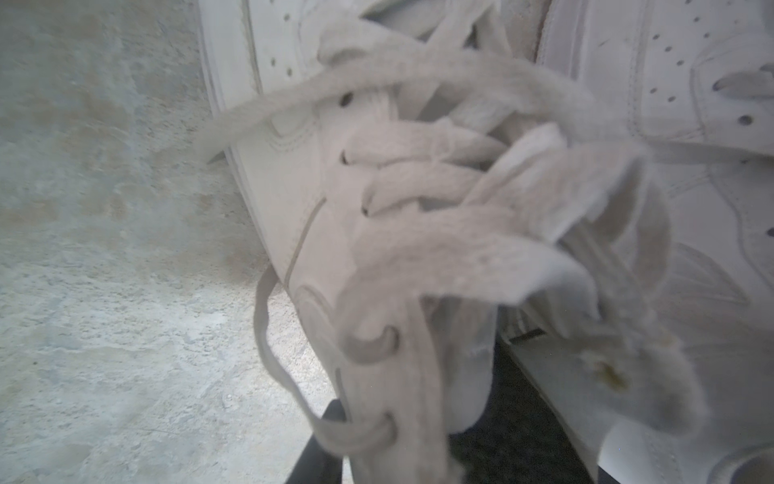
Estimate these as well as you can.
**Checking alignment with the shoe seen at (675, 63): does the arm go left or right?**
Measured against the claw, the shoe seen at (675, 63) lies right.

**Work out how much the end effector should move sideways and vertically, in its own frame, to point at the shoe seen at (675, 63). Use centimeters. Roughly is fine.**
The alignment correction needed for the shoe seen at (675, 63) in the gripper's frame is 12 centimeters right and 10 centimeters up.

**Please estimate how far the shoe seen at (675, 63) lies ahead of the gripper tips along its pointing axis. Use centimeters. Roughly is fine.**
The approach depth from the fingertips to the shoe seen at (675, 63) is about 6 centimeters.

